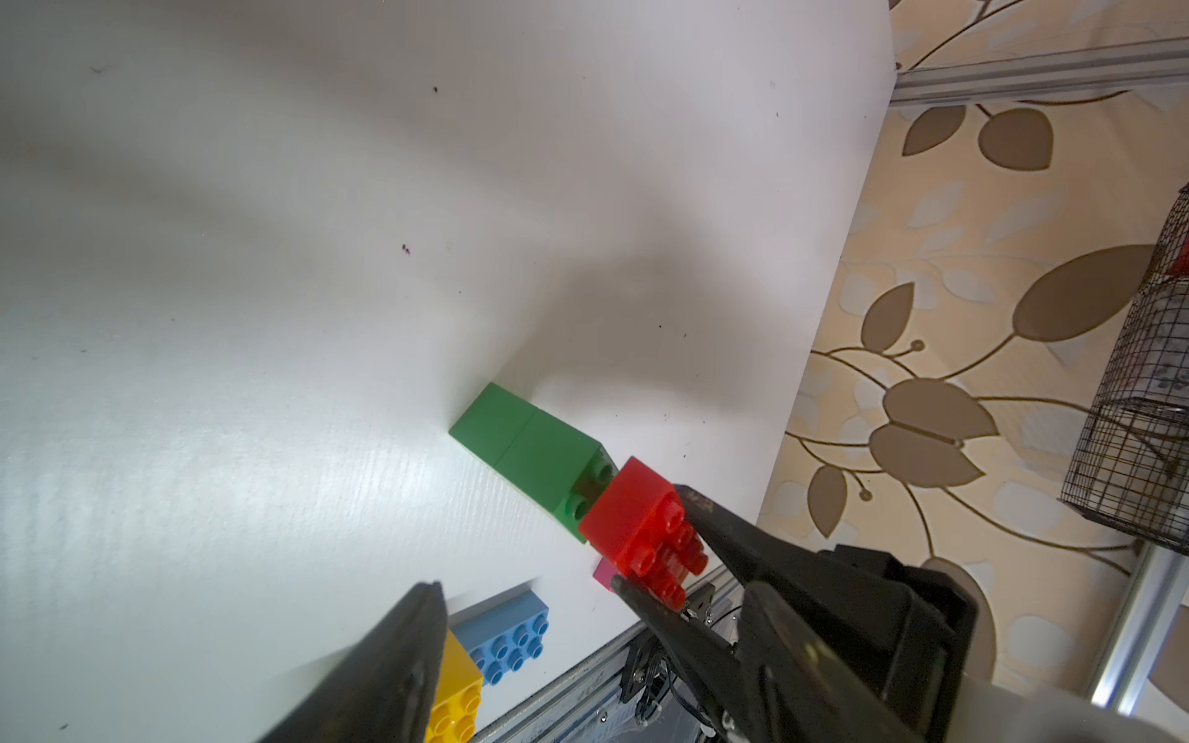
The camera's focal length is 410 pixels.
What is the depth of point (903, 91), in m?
0.625
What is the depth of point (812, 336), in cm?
61.7
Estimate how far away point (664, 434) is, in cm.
35.8
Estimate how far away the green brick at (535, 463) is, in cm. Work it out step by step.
True size: about 3.1 cm
Edge pixels: (517, 486), (567, 425)
Apparent size = sqrt((567 - 517)^2 + (486 - 425)^2) = 79 px
Distance from the camera = focal length * true size / apparent size = 410 * 3.1 / 79 = 16.1 cm
